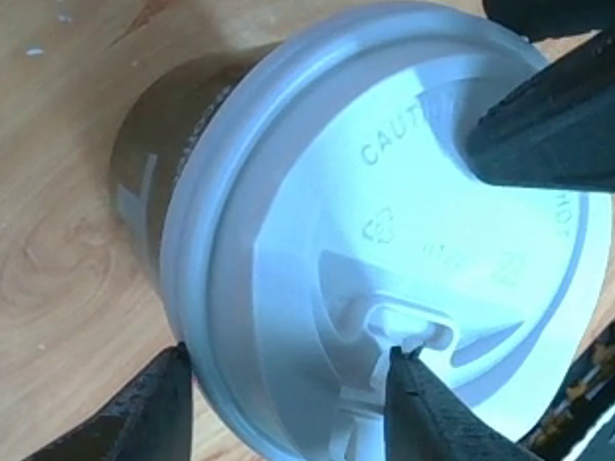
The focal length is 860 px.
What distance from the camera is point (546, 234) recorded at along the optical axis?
0.151 metres

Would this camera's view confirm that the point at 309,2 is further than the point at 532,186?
Yes

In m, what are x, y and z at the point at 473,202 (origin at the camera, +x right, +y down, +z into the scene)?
(0.028, -0.004, 0.144)

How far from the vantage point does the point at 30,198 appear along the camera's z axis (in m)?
0.215

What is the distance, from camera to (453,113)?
0.140 m

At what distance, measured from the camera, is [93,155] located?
221 mm

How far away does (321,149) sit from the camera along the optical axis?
0.132 metres

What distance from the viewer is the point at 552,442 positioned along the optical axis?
0.346 meters

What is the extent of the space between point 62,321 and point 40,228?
0.026 meters

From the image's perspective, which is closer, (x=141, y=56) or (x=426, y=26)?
(x=426, y=26)

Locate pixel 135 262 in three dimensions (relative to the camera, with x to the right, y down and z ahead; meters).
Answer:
(-0.047, 0.009, 0.232)

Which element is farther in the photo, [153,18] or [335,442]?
[153,18]

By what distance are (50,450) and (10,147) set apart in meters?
0.130

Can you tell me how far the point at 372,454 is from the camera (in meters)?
0.143

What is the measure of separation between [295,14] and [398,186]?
0.116 m

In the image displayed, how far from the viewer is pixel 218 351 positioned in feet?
0.478

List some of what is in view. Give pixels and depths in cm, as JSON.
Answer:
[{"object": "white lid", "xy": [372, 210], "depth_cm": 13.6}]
